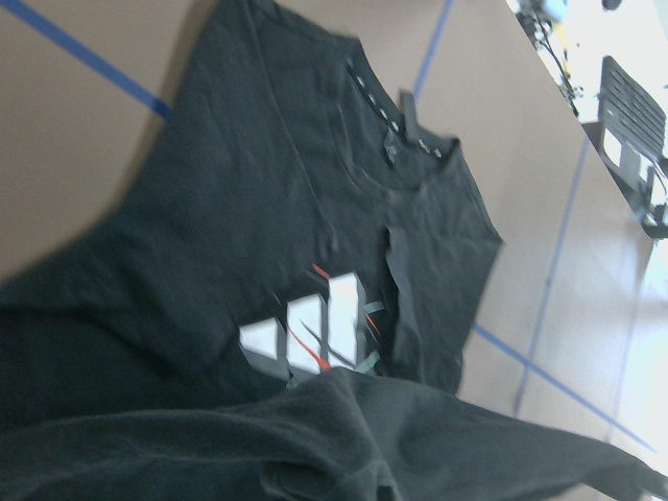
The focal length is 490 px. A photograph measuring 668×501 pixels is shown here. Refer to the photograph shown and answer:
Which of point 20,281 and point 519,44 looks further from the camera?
point 519,44

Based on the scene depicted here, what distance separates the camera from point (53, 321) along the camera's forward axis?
1.025ft

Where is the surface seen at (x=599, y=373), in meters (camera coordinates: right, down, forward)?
(0.508, 0.230, 0.929)

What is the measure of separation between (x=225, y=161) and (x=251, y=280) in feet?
0.33

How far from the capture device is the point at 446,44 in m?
0.56

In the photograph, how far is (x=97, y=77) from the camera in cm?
32.0

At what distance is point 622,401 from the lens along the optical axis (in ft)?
3.37

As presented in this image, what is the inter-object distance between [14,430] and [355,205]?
1.072 feet

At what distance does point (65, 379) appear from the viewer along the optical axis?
12.55 inches

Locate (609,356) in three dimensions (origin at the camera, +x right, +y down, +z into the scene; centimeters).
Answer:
(54.2, 20.4, 95.7)

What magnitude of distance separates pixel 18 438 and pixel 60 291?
9.0 cm

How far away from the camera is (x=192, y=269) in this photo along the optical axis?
0.37 metres

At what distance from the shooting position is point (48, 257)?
310 mm

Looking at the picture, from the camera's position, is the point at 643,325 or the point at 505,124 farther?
the point at 643,325

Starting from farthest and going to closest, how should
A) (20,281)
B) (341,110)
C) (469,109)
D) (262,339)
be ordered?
(469,109) > (341,110) > (262,339) > (20,281)

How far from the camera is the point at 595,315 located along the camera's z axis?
90.3 cm

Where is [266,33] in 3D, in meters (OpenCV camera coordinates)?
(-0.056, -0.181, 0.400)

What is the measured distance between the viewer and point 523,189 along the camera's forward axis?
0.70 m

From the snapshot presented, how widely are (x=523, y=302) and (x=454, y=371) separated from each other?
0.625 feet

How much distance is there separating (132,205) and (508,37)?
54.8 centimetres

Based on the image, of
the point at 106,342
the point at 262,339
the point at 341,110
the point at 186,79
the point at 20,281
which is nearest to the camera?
the point at 20,281

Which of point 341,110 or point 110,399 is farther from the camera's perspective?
point 341,110
